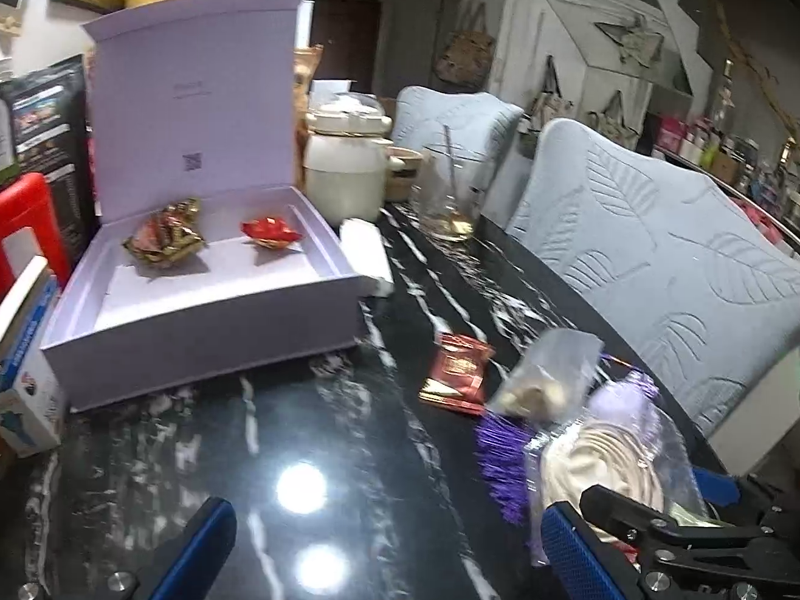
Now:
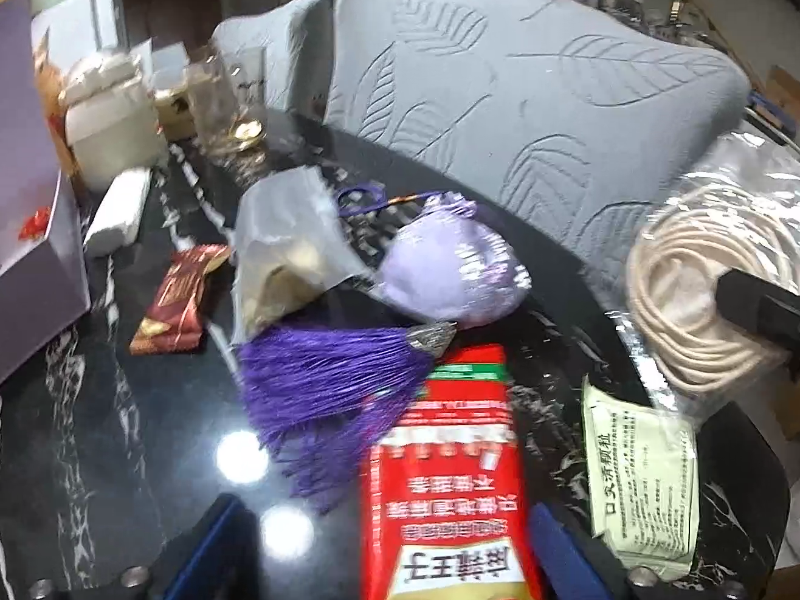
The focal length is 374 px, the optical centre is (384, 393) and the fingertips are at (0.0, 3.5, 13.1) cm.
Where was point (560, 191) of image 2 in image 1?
[681, 358]
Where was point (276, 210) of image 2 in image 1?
[559, 360]
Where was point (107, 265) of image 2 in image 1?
[361, 307]
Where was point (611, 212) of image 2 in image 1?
[712, 383]
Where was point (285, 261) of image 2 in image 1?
[544, 389]
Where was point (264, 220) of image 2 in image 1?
[550, 363]
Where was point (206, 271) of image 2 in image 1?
[482, 362]
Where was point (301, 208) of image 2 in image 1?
[573, 367]
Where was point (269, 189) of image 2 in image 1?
[560, 343]
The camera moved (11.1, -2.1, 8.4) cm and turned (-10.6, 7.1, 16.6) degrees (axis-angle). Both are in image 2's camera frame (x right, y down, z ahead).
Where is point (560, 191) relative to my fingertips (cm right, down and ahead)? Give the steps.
Same point in image 1: (681, 358)
Lens distortion: too large to triangulate
Depth ≈ 24.0 cm
Right of the camera ≈ 13.9 cm
Down from the camera ≈ -16.0 cm
From the fingertips = (right, down, depth) − fingertips = (13.9, -16.0, 24.0) − (0.0, 3.5, 13.1) = (13.9, -19.5, 10.9) cm
Between the fingers? no
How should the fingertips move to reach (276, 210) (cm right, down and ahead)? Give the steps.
Same point in image 1: (559, 360)
Lens distortion: too large to triangulate
Depth ≈ 14.4 cm
Right of the camera ≈ -4.7 cm
Down from the camera ≈ -8.0 cm
From the fingertips = (right, down, depth) − fingertips = (-4.7, -8.0, 14.4) − (0.0, 3.5, 13.1) = (-4.7, -11.5, 1.3) cm
Between the fingers? no
